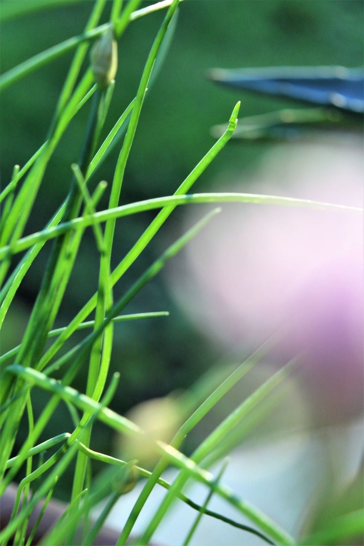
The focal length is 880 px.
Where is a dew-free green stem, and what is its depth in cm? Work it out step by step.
Pixel: (145, 236)
Edges: (40, 367), (239, 103)
Size in pixels = √((239 − 40)² + (367 − 103)²) = 331 px
True size ≈ 10.1 cm
Depth = focal length × true size ÷ size in pixels = 880 × 10.1 ÷ 331 = 26.9 cm
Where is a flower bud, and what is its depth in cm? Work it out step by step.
Pixel: (104, 58)
Edges: (101, 88), (107, 28)
Size in pixels = √((107 − 101)² + (88 − 28)²) = 60 px
True size ≈ 1.5 cm
Depth = focal length × true size ÷ size in pixels = 880 × 1.5 ÷ 60 = 22.0 cm
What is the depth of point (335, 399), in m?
0.391
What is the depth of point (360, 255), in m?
0.278
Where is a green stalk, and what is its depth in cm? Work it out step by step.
Pixel: (169, 204)
Edges: (0, 250), (360, 209)
Size in pixels = √((360 − 0)² + (250 − 209)²) = 362 px
True size ≈ 9.8 cm
Depth = focal length × true size ÷ size in pixels = 880 × 9.8 ÷ 362 = 23.8 cm
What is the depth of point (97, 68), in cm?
21.7
